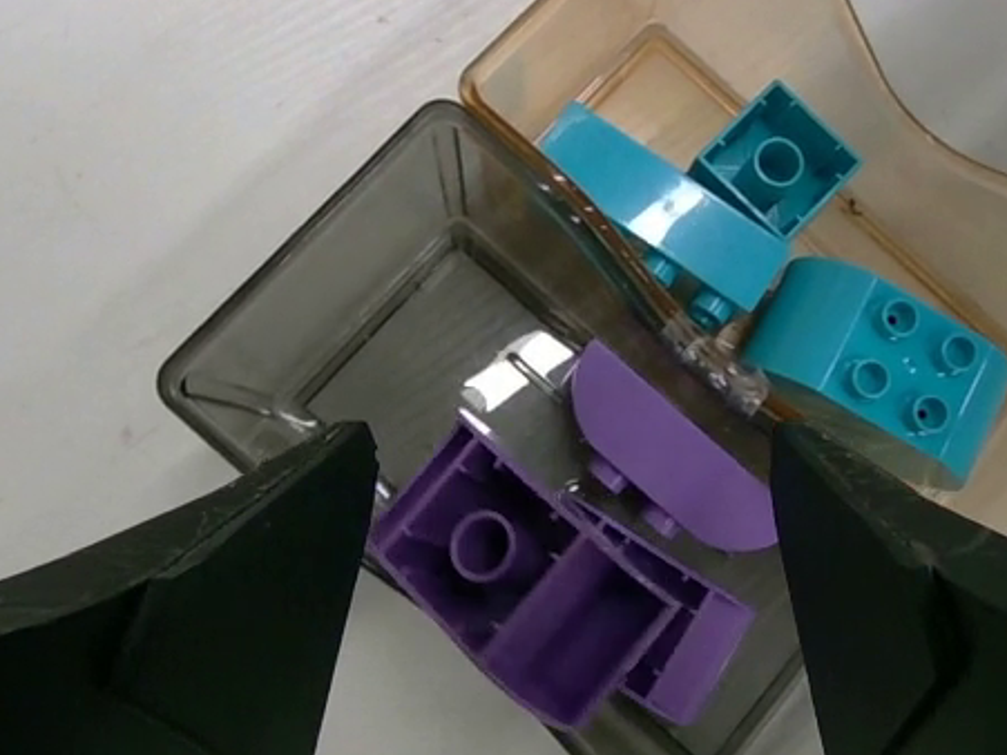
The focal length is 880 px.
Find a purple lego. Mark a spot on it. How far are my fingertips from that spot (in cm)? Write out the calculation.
Where the fingertips would meet: pixel (565, 440), depth ≈ 14.9 cm
Purple lego: pixel (650, 450), depth ≈ 19.6 cm
Ahead = object depth - fingertip depth = 19.6 - 14.9 = 4.7 cm
Right of the fingertips ≈ 1.7 cm
Down from the fingertips ≈ 0.7 cm
Distance = √(ahead² + right² + down²) = √(4.7² + 1.7² + 0.7²) = 5.0 cm
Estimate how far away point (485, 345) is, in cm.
23.0
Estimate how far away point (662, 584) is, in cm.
20.4
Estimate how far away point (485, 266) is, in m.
0.233
